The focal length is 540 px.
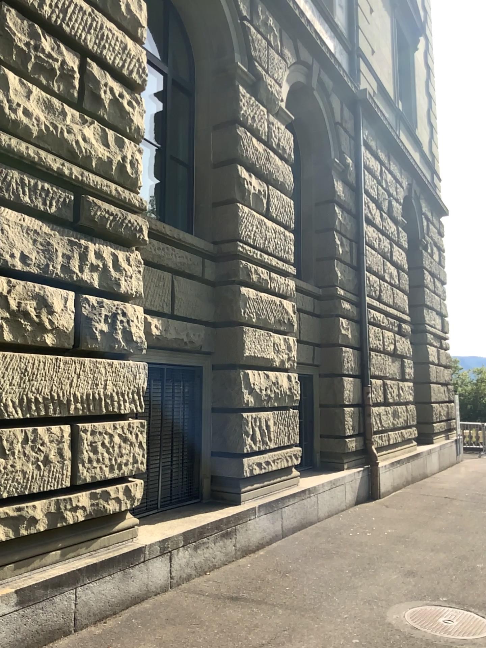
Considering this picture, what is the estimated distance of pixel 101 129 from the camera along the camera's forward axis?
187 inches

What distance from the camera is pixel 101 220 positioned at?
4.57m

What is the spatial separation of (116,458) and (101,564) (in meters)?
0.81

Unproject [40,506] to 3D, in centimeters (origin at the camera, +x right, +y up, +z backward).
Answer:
(-141, -132, -375)

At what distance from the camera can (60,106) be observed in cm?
428

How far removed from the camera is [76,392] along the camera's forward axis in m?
4.09

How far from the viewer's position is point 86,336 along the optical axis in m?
4.24

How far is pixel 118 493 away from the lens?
442 cm

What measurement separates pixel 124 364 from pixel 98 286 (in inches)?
27.7

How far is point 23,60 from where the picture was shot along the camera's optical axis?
401cm

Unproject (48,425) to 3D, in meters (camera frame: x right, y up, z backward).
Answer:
(-1.39, -0.78, -3.85)

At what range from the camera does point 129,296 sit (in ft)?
15.8

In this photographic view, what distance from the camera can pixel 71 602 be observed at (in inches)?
148

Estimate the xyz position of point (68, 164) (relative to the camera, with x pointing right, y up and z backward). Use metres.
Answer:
(-1.40, 1.23, -4.32)
